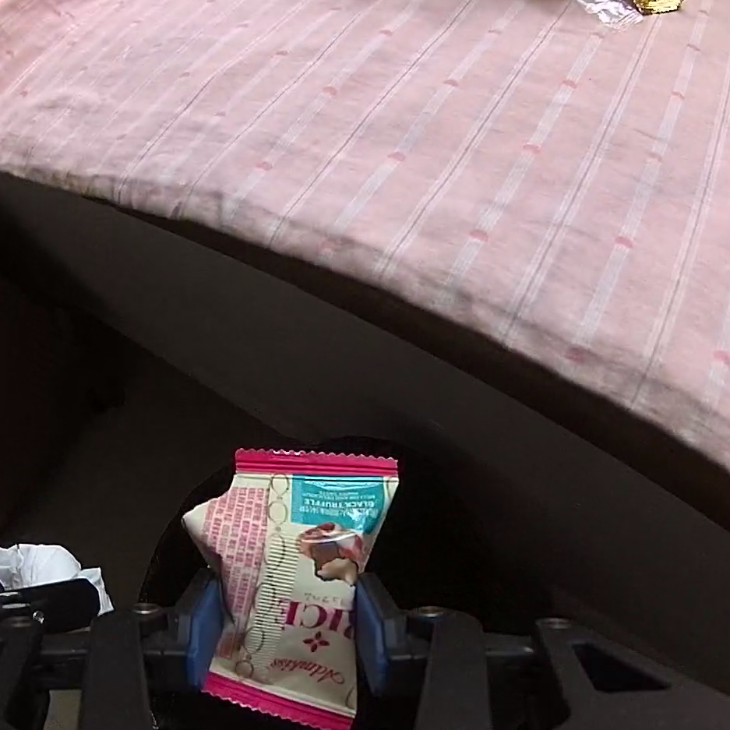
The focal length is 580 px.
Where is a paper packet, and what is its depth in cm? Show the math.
Location: (290, 537)
Edges: (252, 707), (299, 451)
Span in the image = sqrt((299 - 252)**2 + (707 - 451)**2) = 260 px
True span ~ 7.0 cm
Depth = focal length * true span / span in the image = 580 * 7.0 / 260 = 15.6 cm
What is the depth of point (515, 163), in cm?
18.2
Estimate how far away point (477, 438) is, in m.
0.370
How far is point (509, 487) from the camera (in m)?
0.406
